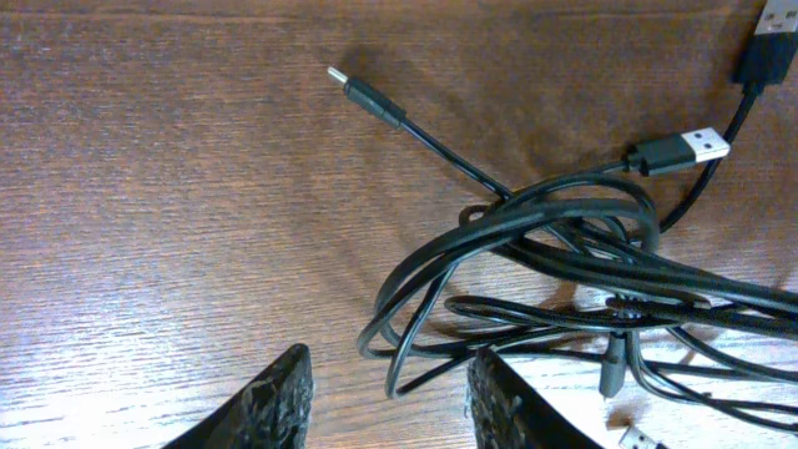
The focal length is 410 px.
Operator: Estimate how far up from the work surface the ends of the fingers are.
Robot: 6.8 cm
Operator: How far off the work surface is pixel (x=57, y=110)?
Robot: 0.0 cm
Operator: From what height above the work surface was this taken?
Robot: 14.8 cm
